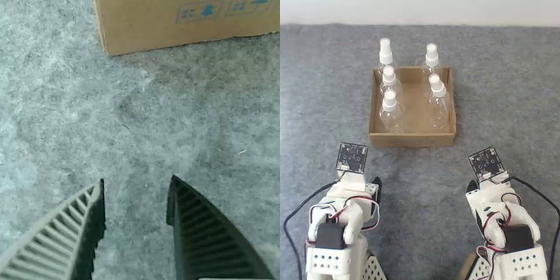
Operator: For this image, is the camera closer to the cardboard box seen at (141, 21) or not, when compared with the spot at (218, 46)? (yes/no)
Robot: Yes
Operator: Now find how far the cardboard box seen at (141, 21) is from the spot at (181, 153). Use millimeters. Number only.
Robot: 66
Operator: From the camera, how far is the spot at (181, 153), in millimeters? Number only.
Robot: 165
